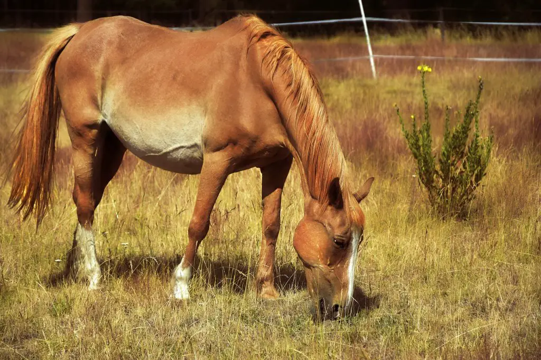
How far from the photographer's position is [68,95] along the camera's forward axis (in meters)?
9.27

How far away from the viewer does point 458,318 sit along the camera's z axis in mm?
7965

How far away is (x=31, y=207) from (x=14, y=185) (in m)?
0.23

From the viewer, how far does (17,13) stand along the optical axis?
145ft

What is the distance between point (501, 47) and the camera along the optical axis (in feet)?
106

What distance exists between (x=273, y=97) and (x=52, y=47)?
2505mm

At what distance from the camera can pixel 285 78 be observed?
7.63m

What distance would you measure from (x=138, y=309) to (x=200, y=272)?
0.79 meters

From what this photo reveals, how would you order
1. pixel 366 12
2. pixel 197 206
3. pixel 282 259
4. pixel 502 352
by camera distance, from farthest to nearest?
pixel 366 12, pixel 282 259, pixel 197 206, pixel 502 352

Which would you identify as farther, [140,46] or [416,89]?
[416,89]

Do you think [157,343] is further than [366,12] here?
No

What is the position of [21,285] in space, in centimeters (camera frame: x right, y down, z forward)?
(-171, 73, 884)

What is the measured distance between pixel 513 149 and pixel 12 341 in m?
7.79

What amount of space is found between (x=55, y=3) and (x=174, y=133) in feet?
139

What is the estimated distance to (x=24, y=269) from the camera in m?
9.43

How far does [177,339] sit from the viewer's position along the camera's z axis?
7352 mm

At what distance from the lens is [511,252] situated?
990 centimetres

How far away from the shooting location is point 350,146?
15.1 metres

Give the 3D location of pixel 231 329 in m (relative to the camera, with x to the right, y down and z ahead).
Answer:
(-0.24, 0.90, 7.68)

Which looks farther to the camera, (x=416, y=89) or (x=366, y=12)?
(x=366, y=12)

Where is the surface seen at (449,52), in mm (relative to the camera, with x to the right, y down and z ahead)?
(4315, -3069, 30906)

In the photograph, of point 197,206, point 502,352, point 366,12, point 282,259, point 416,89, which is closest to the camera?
point 502,352

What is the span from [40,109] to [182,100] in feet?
5.36
